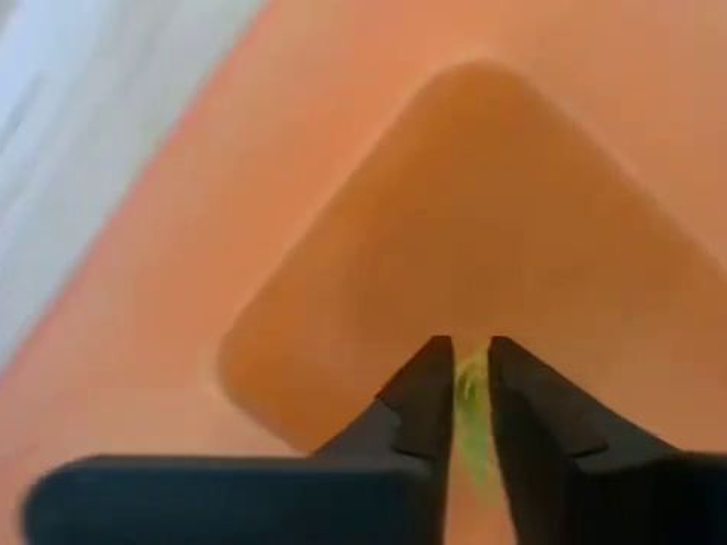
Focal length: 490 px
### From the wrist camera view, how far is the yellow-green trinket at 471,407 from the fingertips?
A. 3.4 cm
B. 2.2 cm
B.

